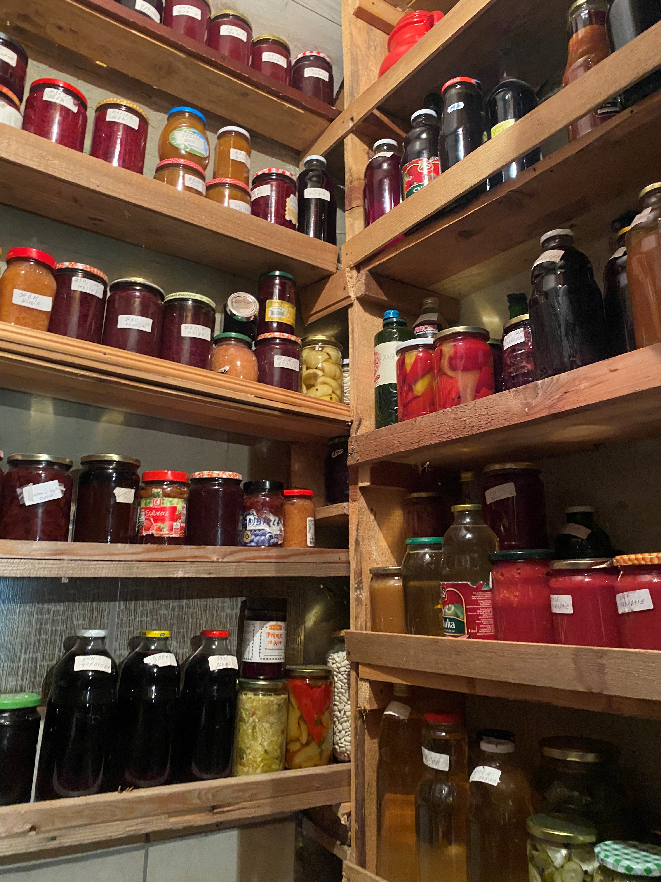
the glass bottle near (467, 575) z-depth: 4 ft
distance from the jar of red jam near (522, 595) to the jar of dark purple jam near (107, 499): 2 ft
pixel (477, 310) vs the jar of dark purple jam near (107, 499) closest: the jar of dark purple jam near (107, 499)
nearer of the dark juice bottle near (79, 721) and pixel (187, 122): the dark juice bottle near (79, 721)
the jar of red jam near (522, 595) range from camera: 3 ft
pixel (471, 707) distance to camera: 4 ft
